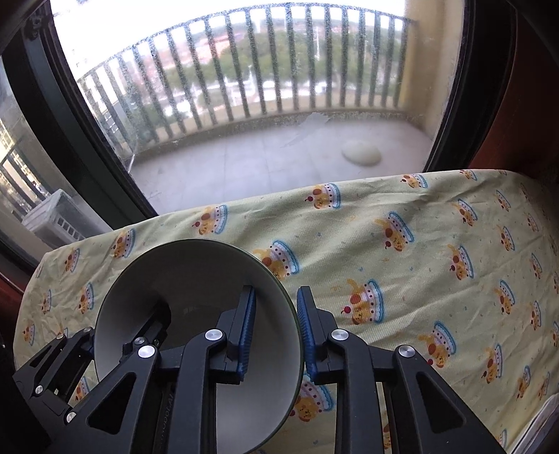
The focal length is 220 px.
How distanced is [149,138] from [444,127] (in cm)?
63.1

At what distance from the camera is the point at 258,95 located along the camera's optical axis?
1.093 feet

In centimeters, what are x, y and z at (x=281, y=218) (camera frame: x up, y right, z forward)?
(0.8, 0.2, 21.0)

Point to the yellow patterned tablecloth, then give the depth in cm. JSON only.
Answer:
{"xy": [402, 250], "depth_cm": 18.1}

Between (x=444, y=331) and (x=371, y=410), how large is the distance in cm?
15.4

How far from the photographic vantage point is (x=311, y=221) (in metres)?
0.206

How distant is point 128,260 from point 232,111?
297mm

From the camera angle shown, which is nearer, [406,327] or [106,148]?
[406,327]

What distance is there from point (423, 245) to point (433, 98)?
387 mm

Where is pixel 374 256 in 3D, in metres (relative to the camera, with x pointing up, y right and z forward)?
(-0.025, 0.084, 0.180)

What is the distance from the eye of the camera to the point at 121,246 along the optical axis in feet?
0.688

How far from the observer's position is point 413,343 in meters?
0.134

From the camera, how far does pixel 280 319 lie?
9.9cm

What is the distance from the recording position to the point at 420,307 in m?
0.149

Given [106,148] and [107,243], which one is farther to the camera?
[106,148]

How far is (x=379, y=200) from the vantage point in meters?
0.212

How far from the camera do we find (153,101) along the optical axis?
0.959ft

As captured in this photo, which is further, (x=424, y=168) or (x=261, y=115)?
(x=424, y=168)

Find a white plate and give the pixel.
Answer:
(550, 418)
